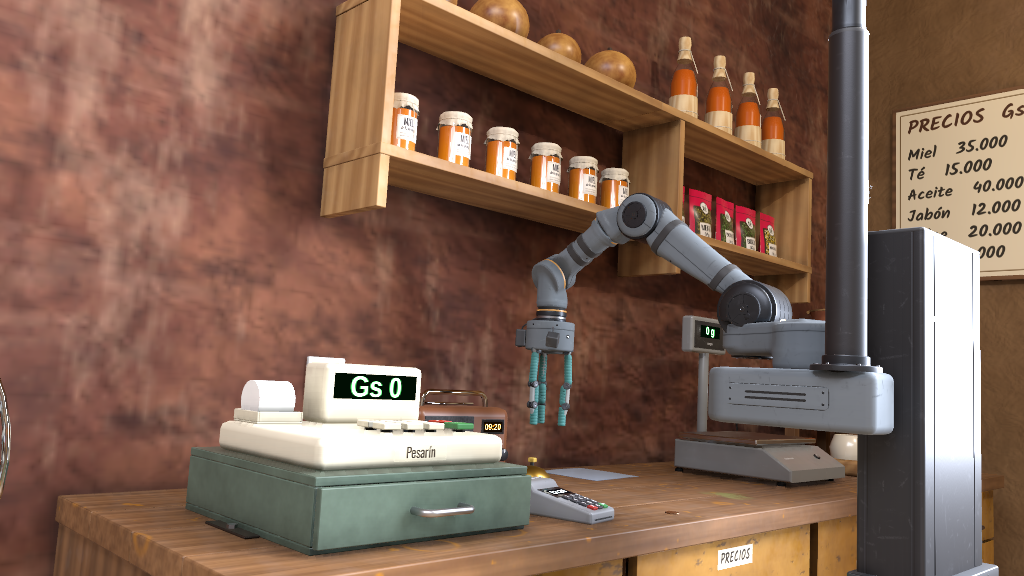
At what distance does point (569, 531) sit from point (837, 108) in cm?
70.9

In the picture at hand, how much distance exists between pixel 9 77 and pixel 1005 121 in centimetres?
301.6

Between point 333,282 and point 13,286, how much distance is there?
563 millimetres

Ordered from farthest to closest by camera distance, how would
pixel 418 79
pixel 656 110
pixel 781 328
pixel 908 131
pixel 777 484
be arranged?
pixel 908 131
pixel 656 110
pixel 777 484
pixel 418 79
pixel 781 328

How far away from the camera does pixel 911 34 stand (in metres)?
3.160

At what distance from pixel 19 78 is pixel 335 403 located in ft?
2.326

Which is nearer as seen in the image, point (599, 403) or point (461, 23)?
point (461, 23)

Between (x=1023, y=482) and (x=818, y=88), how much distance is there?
162.5cm

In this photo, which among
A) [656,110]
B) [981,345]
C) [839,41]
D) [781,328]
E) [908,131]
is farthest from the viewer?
[908,131]

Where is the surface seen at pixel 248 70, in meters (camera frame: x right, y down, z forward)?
(-0.504, -0.416, 1.542)

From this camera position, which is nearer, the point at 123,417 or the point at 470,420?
the point at 123,417

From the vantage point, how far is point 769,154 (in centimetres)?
249.9

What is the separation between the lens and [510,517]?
3.808 ft

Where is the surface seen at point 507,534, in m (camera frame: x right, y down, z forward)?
(-0.006, 0.351, 1.149)

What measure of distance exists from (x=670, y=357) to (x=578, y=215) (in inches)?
27.75

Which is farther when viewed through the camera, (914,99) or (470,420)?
(914,99)

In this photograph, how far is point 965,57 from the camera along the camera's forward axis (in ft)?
9.867

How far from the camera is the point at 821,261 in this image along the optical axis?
10.506ft

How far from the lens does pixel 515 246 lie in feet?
6.552

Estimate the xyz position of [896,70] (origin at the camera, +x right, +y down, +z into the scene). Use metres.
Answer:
(1.520, -0.860, 3.185)

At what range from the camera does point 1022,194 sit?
2800 mm

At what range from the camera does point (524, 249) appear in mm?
2019

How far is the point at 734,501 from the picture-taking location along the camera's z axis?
1618 millimetres
